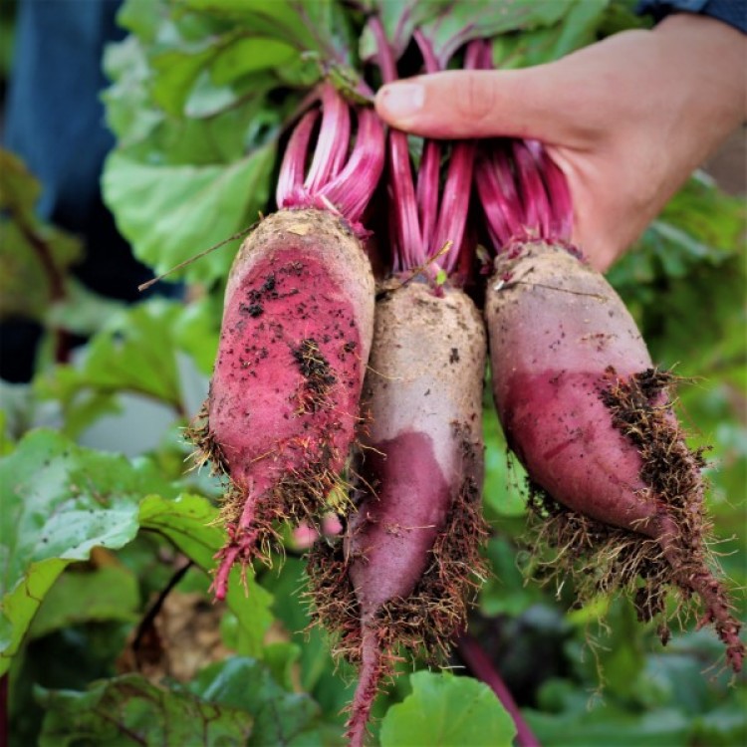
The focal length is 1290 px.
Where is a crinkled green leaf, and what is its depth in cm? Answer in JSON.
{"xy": [186, 208], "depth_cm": 61.6}
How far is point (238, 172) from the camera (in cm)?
60.3
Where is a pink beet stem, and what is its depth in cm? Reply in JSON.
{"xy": [359, 168], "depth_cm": 50.6}
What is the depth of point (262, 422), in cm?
43.6
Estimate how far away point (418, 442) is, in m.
0.46
